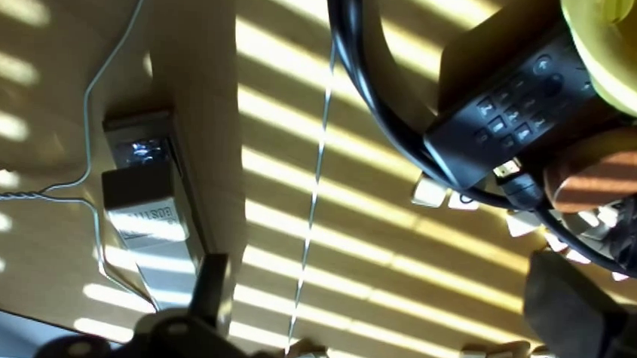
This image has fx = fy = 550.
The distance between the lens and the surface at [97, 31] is 25.3 cm.
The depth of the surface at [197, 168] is 29.8 cm.
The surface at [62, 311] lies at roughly 33.0 cm from the camera.
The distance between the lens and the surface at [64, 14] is 24.7 cm.
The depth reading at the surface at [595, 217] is 35.3 cm.
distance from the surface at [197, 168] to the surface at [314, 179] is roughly 6.6 cm
